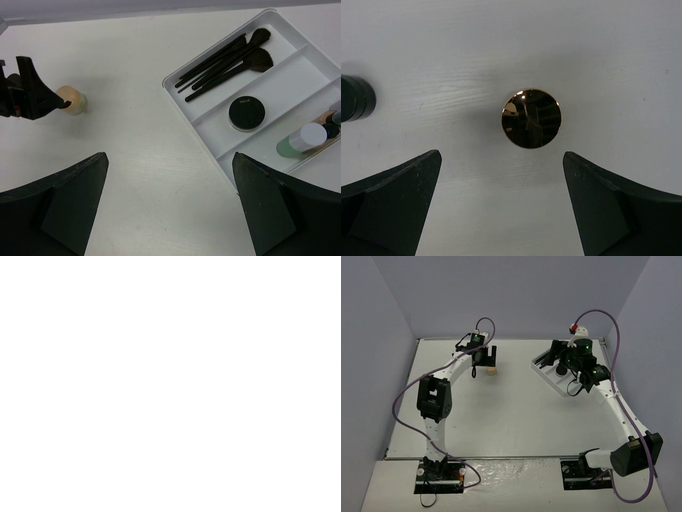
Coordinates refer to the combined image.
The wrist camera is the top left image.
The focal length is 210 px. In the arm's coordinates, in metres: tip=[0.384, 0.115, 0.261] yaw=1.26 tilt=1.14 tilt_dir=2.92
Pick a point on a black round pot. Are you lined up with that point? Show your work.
Black round pot: pixel (246, 113)
Going straight down, the gripper lands at: (199, 175)
Error right in the image ≈ 0.091 m
Error up in the image ≈ 0.104 m
Image right, in the arm's axes = (cos(yaw), sin(yaw)) = (cos(1.26), sin(1.26)) = (0.306, 0.952)
Image up, in the arm's axes = (-sin(yaw), cos(yaw)) = (-0.952, 0.306)
Move = error right × image right + error up × image up = 0.091 × (0.306, 0.952) + 0.104 × (-0.952, 0.306) = (-0.071, 0.118) m
Goal = tip + move = (0.384, 0.115) + (-0.071, 0.118) = (0.313, 0.233) m
Length of the move = √((-0.071)² + 0.118²) = 0.138 m
Lined up (within 0.02 m)? 0.138 ≥ 0.02, so no
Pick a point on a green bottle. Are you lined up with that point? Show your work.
Green bottle: pixel (298, 142)
Going straight down, the gripper lands at: (199, 175)
Error right in the image ≈ 0.141 m
Error up in the image ≈ 0.035 m
Image right, in the arm's axes = (cos(yaw), sin(yaw)) = (cos(1.26), sin(1.26)) = (0.306, 0.952)
Image up, in the arm's axes = (-sin(yaw), cos(yaw)) = (-0.952, 0.306)
Move = error right × image right + error up × image up = 0.141 × (0.306, 0.952) + 0.035 × (-0.952, 0.306) = (0.010, 0.145) m
Goal = tip + move = (0.384, 0.115) + (0.010, 0.145) = (0.394, 0.260) m
Length of the move = √(0.010² + 0.145²) = 0.145 m
Lined up (within 0.02 m)? 0.145 ≥ 0.02, so no
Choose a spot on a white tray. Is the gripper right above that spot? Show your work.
White tray: pixel (213, 144)
Going straight down, the gripper lands at: (199, 175)
Error right in the image ≈ 0.029 m
Error up in the image ≈ 0.056 m
Image right, in the arm's axes = (cos(yaw), sin(yaw)) = (cos(1.26), sin(1.26)) = (0.306, 0.952)
Image up, in the arm's axes = (-sin(yaw), cos(yaw)) = (-0.952, 0.306)
Move = error right × image right + error up × image up = 0.029 × (0.306, 0.952) + 0.056 × (-0.952, 0.306) = (-0.044, 0.045) m
Goal = tip + move = (0.384, 0.115) + (-0.044, 0.045) = (0.340, 0.160) m
Length of the move = √((-0.044)² + 0.045²) = 0.063 m
Lined up (within 0.02 m)? 0.063 ≥ 0.02, so no
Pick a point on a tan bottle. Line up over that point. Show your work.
Tan bottle: pixel (324, 117)
Going straight down, the gripper lands at: (199, 175)
Error right in the image ≈ 0.201 m
Error up in the image ≈ 0.081 m
Image right, in the arm's axes = (cos(yaw), sin(yaw)) = (cos(1.26), sin(1.26)) = (0.306, 0.952)
Image up, in the arm's axes = (-sin(yaw), cos(yaw)) = (-0.952, 0.306)
Move = error right × image right + error up × image up = 0.201 × (0.306, 0.952) + 0.081 × (-0.952, 0.306) = (-0.016, 0.216) m
Goal = tip + move = (0.384, 0.115) + (-0.016, 0.216) = (0.368, 0.331) m
Length of the move = √((-0.016)² + 0.216²) = 0.217 m
Lined up before moving (within 0.02 m)? 0.217 ≥ 0.02, so no
